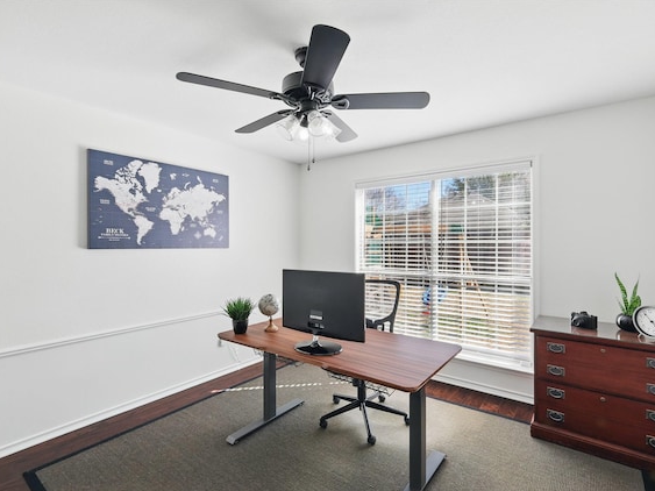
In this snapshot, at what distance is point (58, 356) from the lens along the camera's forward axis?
254 centimetres

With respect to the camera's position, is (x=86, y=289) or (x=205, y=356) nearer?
(x=86, y=289)

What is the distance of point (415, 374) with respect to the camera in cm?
164

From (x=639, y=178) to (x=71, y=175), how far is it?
13.6ft

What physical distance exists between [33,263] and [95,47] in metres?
1.53

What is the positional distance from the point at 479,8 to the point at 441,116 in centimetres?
131

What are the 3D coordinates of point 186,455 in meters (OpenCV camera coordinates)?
(-0.90, 1.36, 2.24)

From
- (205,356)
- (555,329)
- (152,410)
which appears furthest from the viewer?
(205,356)

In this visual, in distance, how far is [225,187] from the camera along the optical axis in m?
3.62

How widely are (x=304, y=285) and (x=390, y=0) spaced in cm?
155

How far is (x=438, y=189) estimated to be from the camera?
3.42 meters

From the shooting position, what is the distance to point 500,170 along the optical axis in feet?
9.88

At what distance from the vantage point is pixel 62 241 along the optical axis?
8.42 feet

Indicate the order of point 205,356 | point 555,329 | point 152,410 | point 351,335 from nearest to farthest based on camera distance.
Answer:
point 351,335 → point 555,329 → point 152,410 → point 205,356

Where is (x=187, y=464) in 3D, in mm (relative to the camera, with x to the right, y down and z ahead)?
(-859, 1357, 2144)

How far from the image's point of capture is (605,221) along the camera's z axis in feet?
8.23

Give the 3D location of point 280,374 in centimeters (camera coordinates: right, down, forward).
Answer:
(-48, 134, 358)

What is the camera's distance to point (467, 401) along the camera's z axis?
9.49 feet

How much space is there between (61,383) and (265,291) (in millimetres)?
2012

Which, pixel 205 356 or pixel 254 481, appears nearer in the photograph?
pixel 254 481

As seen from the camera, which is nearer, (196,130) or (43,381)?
(43,381)

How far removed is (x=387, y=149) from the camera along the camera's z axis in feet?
12.2

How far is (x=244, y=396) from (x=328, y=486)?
4.52 feet
